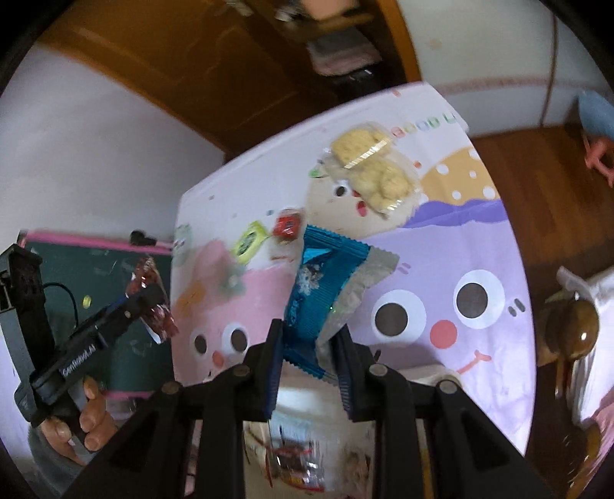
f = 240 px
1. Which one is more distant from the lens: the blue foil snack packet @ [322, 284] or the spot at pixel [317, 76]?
the spot at pixel [317, 76]
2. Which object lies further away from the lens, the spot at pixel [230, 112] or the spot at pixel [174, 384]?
the spot at pixel [230, 112]
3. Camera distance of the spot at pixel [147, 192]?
37 in
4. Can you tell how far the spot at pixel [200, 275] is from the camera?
18 in
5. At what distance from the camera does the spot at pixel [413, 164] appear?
11 in
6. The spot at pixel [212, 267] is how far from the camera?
17 in
